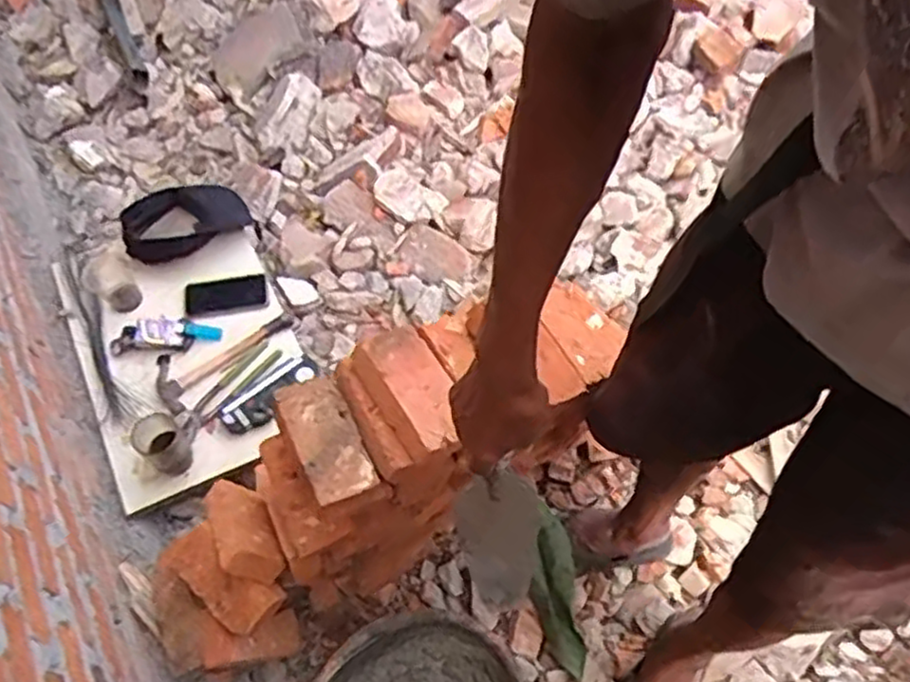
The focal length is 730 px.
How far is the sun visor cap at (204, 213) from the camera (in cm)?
141.3
